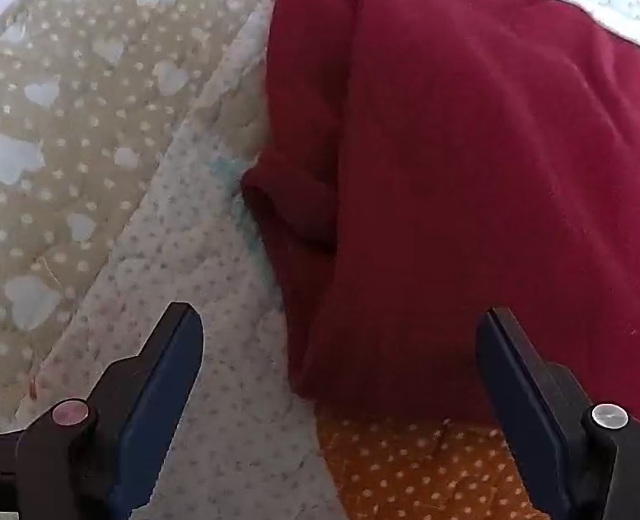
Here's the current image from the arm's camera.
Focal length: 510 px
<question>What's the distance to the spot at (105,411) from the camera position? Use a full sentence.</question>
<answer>The camera is separated from the spot at (105,411) by 8 cm.</answer>
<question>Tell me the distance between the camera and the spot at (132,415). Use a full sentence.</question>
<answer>The z-distance from the camera to the spot at (132,415) is 8 cm.</answer>
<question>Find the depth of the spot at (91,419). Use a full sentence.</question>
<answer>Seen from the camera, the spot at (91,419) lies at a depth of 8 cm.</answer>
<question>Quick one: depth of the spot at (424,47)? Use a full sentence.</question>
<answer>Seen from the camera, the spot at (424,47) lies at a depth of 16 cm.</answer>
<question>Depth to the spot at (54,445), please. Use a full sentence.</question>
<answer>The distance from the camera to the spot at (54,445) comes out to 7 cm.</answer>
